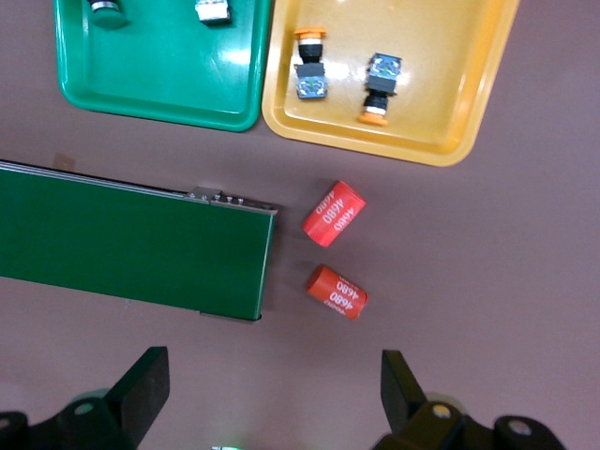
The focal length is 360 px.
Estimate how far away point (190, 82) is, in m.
0.46
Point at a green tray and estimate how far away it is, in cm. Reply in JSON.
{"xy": [167, 67], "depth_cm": 45.9}
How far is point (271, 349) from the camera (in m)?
0.58
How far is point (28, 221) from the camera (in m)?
0.46
